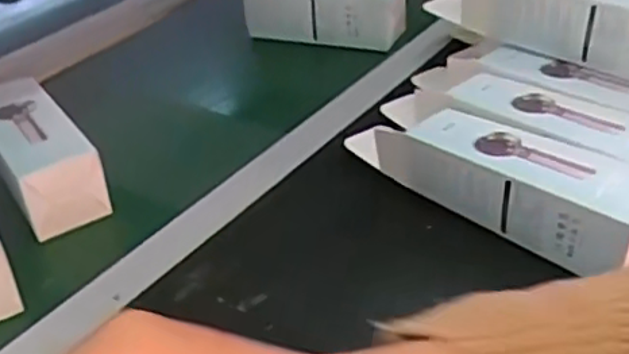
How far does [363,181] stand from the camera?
0.58m

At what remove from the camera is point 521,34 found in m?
0.62

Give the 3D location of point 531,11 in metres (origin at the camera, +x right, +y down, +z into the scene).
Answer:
(0.169, -0.129, 0.604)

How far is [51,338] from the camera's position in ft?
1.51

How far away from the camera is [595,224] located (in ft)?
1.52

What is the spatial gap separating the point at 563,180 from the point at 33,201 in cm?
36.3

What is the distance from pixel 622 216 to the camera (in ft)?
1.49

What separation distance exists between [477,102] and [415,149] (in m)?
0.07

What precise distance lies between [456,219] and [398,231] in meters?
0.04

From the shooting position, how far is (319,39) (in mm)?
809

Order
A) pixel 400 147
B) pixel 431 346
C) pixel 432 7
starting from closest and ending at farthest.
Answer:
pixel 431 346 < pixel 400 147 < pixel 432 7

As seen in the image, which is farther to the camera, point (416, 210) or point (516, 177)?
point (416, 210)

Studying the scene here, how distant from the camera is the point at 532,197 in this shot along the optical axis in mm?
483

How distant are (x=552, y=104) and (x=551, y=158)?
0.240 ft

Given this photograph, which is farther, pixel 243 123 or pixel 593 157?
pixel 243 123

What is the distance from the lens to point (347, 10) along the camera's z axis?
781 mm

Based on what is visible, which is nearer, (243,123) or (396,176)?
(396,176)

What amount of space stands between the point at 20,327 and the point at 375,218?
0.26m

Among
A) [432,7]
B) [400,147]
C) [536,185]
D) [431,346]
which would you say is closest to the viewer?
[431,346]

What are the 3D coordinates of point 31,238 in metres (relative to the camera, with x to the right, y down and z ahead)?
(-0.210, 0.046, 0.553)

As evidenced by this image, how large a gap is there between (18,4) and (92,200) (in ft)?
2.69

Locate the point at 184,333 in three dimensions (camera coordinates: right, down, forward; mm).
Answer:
(-35, 42, 203)

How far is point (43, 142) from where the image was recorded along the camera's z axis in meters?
0.57
